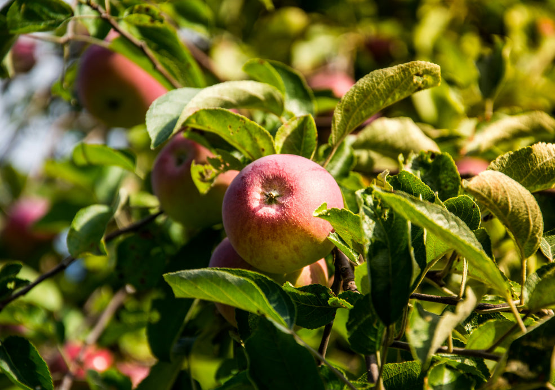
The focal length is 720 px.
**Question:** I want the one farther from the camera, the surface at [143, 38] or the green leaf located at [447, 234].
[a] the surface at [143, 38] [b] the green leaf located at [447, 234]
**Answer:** [a]

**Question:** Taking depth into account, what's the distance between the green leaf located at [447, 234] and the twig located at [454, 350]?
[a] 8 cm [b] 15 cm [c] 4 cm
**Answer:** [a]

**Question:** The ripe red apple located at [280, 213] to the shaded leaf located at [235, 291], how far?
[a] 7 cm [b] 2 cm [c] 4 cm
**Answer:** [a]

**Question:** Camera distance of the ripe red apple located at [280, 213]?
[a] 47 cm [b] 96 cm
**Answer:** [a]

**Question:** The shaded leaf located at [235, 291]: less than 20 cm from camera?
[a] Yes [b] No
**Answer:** [b]

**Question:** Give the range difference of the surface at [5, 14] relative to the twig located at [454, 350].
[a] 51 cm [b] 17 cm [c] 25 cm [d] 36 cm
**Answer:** [b]

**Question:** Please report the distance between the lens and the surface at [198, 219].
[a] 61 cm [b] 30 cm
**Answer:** [a]

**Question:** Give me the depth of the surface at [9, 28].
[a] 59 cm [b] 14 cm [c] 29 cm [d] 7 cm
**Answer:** [a]

